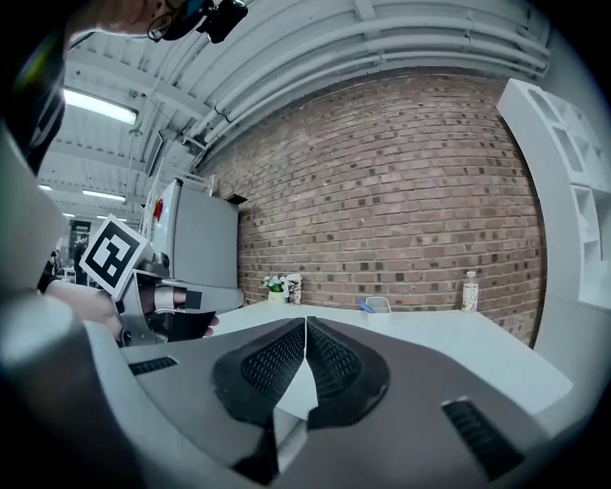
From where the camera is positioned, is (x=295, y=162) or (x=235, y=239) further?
(x=235, y=239)

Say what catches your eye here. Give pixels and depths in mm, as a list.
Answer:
- box (379, 304): 577 mm

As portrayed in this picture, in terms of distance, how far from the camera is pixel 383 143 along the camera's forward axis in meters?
0.69

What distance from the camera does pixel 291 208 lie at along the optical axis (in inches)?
37.42

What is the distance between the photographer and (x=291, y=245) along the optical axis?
0.93m

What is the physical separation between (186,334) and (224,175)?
5.700 feet

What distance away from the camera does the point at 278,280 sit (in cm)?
84.6

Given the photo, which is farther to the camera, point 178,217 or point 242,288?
point 242,288

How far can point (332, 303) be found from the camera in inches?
30.58

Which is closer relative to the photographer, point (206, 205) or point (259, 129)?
point (206, 205)

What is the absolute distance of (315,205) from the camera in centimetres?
87.1

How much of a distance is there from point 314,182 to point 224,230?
737mm

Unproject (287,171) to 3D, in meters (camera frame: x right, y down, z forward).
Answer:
(-0.130, -0.534, 0.993)

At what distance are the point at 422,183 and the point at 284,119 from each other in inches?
48.60

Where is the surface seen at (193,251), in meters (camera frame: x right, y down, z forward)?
(-0.706, 0.042, 0.786)

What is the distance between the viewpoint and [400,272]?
629mm

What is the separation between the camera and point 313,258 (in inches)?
33.56

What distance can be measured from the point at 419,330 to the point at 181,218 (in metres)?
1.30
